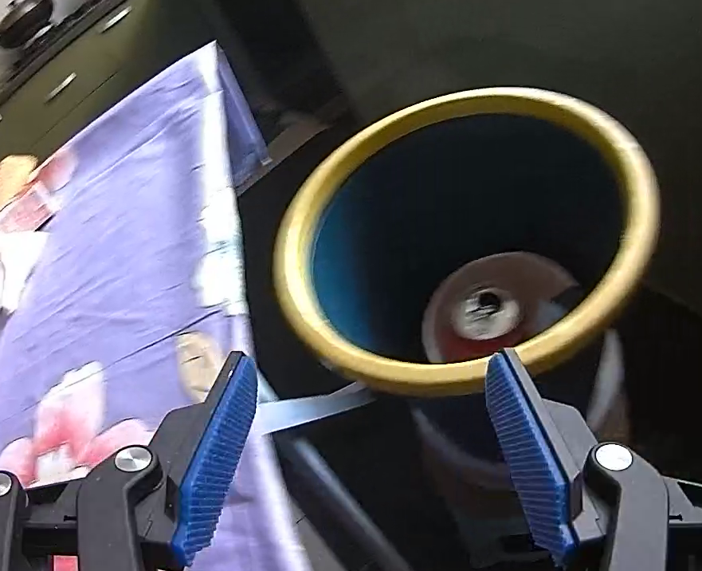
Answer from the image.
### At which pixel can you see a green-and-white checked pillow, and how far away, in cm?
I'd need a view that shows the green-and-white checked pillow, and this one doesn't.

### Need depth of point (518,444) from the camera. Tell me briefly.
Close to 9.4 cm.

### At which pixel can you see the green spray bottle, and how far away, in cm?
I don't see a green spray bottle.

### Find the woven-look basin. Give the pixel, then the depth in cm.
I'd need a view that shows the woven-look basin, and this one doesn't.

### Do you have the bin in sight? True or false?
True

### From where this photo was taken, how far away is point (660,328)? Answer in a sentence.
I'd say 79.5 cm.

